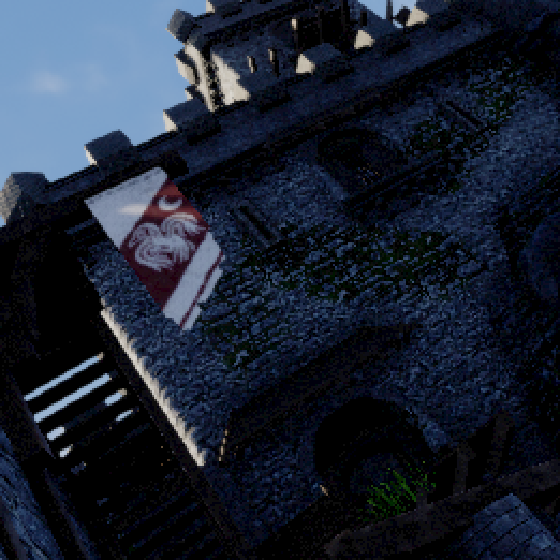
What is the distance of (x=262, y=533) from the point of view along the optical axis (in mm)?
17451

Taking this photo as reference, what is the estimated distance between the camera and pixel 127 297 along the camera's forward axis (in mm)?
22698

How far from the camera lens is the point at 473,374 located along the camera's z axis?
62.6ft

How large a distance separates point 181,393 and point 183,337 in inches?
72.1

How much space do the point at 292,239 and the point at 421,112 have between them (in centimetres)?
793

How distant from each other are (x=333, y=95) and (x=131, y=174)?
714 inches

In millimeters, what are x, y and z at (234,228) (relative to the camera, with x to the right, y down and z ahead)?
(-1301, -1798, 23843)

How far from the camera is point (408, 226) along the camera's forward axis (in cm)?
2280

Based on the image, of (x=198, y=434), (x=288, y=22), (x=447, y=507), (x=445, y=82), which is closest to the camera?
(x=447, y=507)

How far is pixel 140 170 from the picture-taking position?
10.3 m

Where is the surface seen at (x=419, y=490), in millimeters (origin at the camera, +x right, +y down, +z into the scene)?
(3008, 4395, 14492)

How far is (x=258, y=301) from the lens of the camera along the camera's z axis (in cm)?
2184

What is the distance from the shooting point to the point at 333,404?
1918 cm

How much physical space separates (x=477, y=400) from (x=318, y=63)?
15.5m

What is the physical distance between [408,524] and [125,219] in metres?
5.47

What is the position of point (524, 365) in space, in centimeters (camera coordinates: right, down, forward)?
(700, 245, 1879)

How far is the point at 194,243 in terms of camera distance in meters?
9.42

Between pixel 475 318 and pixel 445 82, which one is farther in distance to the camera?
pixel 445 82

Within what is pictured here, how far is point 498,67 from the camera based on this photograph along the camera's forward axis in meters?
27.5

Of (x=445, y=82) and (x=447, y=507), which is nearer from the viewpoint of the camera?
(x=447, y=507)

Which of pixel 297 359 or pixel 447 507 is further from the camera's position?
pixel 297 359

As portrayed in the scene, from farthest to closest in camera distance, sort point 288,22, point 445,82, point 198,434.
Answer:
point 288,22, point 445,82, point 198,434

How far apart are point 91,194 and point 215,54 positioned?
106 ft
